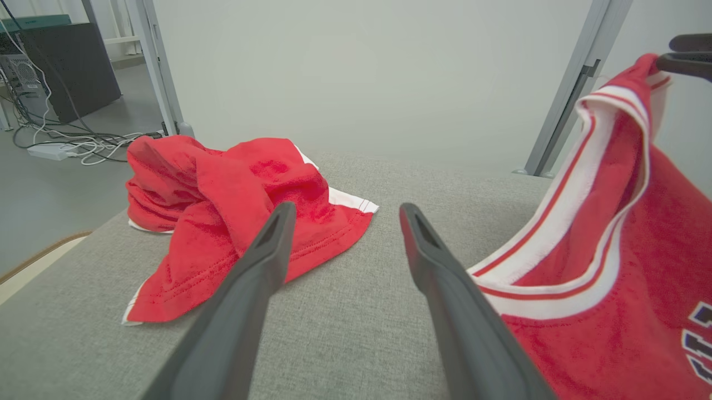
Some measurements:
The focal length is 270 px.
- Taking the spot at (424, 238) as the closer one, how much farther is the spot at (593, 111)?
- roughly 2.9 in
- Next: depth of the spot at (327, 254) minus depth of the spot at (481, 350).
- roughly 6.8 in
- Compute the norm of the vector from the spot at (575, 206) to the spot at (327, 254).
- roughly 7.1 in
